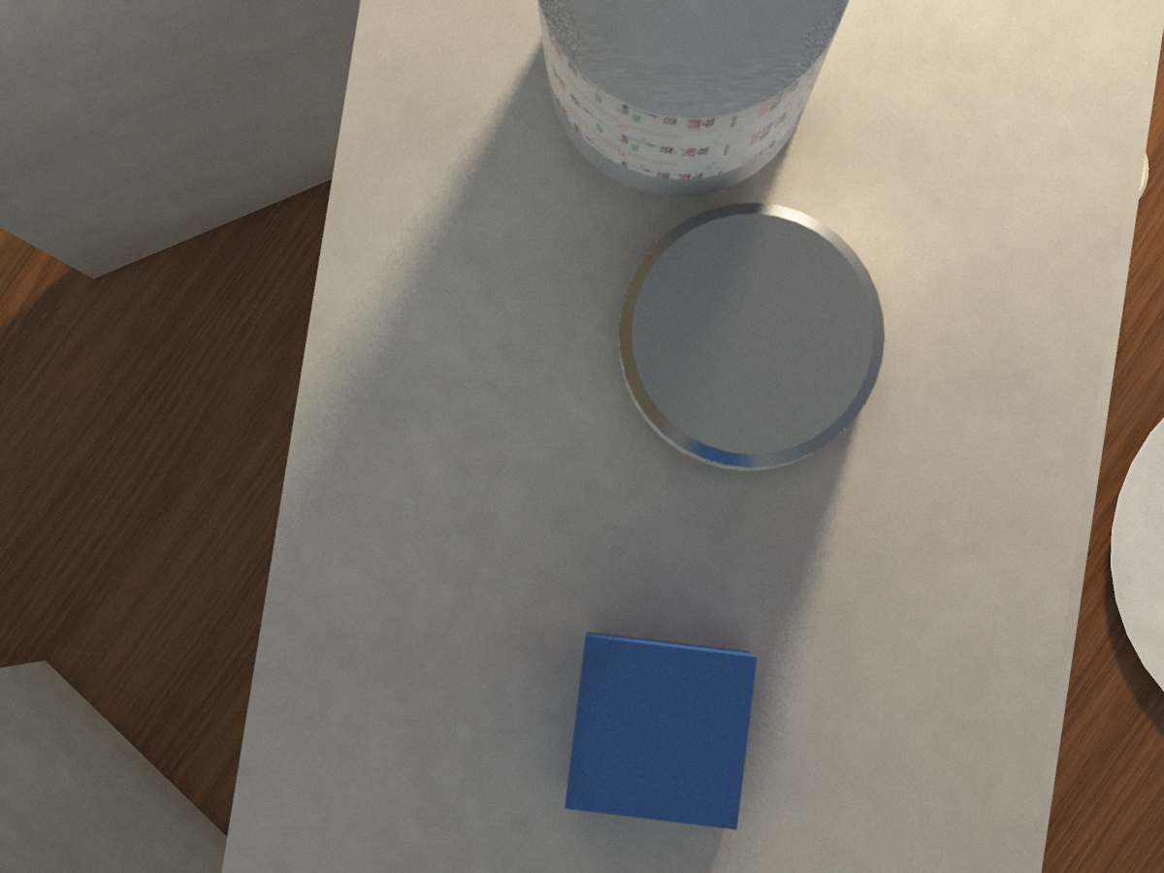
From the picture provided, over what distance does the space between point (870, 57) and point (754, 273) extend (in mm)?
93

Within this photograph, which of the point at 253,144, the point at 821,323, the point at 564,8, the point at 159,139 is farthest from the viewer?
the point at 253,144

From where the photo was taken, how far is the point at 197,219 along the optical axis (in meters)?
1.444

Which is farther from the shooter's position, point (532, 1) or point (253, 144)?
point (253, 144)

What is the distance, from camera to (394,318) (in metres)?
0.877

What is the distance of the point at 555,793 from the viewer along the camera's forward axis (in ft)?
2.850

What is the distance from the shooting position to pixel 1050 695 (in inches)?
34.19

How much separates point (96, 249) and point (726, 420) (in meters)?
0.655

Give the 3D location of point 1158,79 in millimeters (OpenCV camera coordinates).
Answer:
(326, -202, 1489)

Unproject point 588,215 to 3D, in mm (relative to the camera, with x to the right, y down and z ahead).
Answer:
(2, -73, 878)

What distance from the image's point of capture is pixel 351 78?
34.70 inches

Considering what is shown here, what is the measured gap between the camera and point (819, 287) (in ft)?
2.758

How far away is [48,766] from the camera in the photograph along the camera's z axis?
1.273 metres

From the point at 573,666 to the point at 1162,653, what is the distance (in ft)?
2.194

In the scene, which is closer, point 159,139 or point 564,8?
point 564,8

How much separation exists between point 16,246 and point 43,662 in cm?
71.9

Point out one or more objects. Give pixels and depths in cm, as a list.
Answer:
- block (661,730): 81.6 cm

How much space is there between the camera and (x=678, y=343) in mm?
840
